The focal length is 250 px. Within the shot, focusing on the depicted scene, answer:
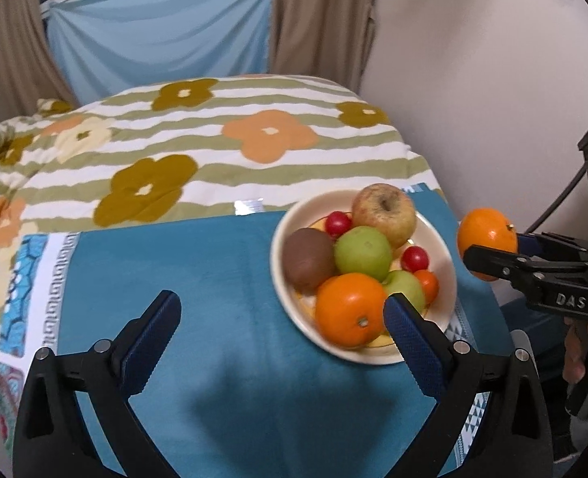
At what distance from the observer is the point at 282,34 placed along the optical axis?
94.5cm

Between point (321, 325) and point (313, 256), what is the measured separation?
6.7 centimetres

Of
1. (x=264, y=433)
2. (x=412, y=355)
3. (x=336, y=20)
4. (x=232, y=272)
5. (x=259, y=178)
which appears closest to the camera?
(x=412, y=355)

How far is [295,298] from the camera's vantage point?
0.722 feet

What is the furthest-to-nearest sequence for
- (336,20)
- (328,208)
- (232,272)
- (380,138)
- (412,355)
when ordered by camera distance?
(336,20), (380,138), (328,208), (232,272), (412,355)

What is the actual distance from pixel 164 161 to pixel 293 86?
643 mm

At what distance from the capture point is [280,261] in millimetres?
219

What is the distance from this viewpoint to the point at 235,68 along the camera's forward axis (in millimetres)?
1158

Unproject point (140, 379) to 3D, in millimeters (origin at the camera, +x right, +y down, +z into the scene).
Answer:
(-53, 51, 65)

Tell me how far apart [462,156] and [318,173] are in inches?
22.03

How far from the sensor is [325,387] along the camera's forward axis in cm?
18.7

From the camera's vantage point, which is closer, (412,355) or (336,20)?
(412,355)

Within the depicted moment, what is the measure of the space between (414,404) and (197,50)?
1.555 metres

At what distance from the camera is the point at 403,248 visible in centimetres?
27.5

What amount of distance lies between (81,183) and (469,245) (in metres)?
0.850

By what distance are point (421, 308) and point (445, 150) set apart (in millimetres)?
846

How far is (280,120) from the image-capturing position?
0.755 metres

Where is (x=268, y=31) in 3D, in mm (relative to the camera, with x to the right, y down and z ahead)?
(-121, -1086, 973)

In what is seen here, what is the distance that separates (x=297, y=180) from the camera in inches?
24.16

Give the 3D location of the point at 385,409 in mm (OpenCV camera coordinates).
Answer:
(83, 155, 177)

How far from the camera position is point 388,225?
22.3 cm

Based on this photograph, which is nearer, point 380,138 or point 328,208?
point 328,208

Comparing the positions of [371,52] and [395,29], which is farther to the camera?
[371,52]
